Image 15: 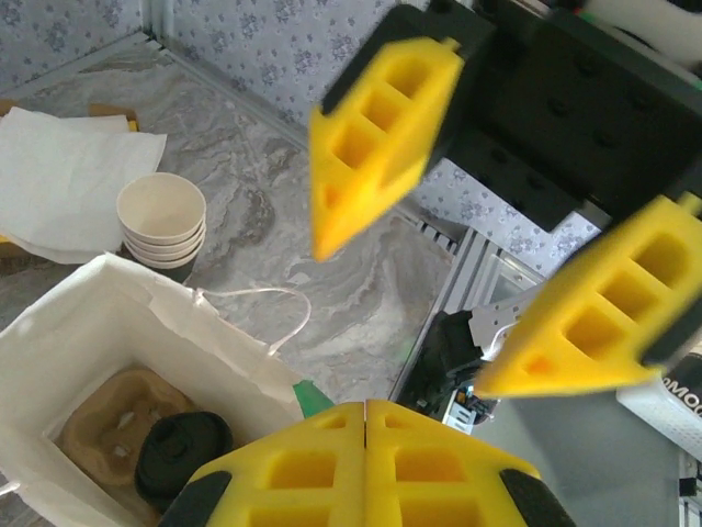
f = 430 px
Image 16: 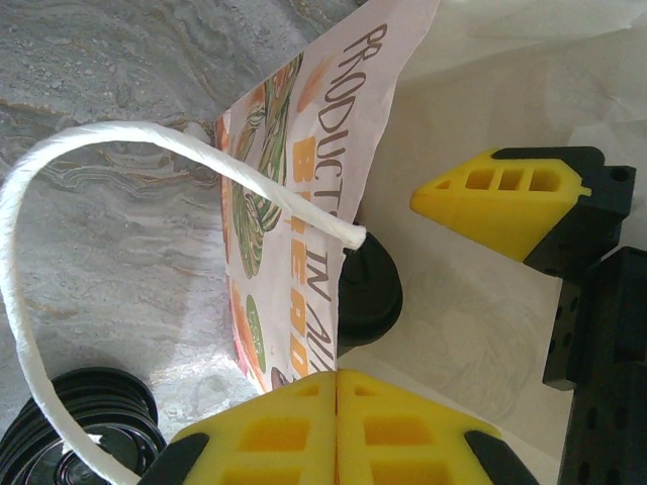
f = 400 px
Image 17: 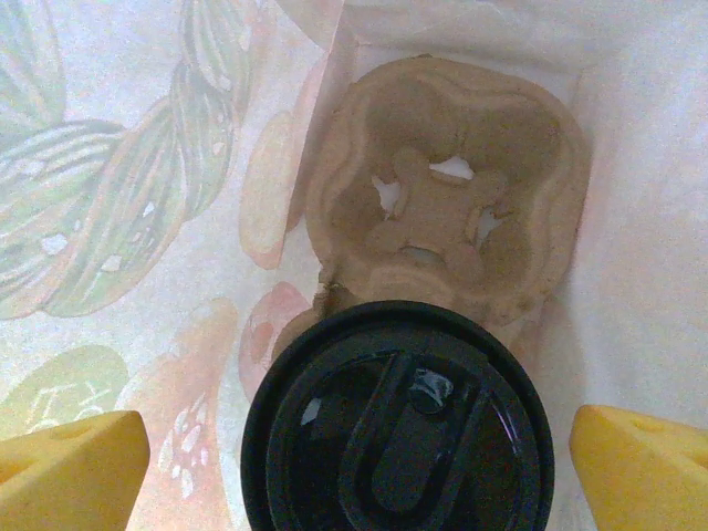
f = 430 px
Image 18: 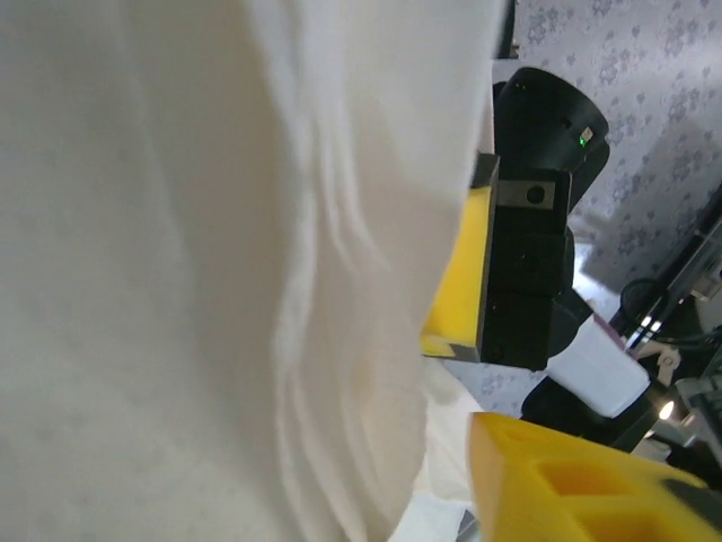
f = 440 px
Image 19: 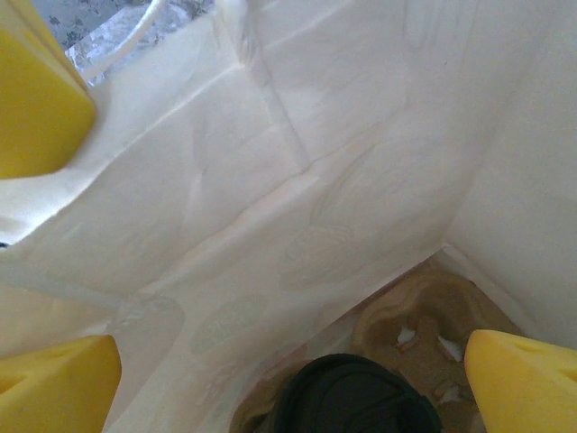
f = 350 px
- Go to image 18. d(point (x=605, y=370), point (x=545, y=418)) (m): 0.103
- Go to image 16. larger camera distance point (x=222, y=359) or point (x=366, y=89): point (x=222, y=359)
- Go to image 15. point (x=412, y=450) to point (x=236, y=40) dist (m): 0.887
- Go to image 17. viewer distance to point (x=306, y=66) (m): 0.218
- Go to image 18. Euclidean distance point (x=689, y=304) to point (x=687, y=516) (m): 0.820
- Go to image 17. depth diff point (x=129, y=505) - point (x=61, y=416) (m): -0.095
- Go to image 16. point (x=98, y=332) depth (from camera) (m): 0.299
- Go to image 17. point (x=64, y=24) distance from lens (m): 0.221
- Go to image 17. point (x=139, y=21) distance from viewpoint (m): 0.218
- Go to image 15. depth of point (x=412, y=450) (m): 0.070
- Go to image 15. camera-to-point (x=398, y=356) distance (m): 0.646
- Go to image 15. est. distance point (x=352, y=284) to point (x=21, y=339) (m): 0.461
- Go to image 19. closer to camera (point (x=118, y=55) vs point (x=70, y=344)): point (x=70, y=344)
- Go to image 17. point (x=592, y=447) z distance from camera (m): 0.087
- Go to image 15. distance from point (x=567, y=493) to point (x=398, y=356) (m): 0.317
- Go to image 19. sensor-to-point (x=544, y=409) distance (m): 0.067
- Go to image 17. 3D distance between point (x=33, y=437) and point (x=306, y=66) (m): 0.195
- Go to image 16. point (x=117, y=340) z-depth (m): 0.306
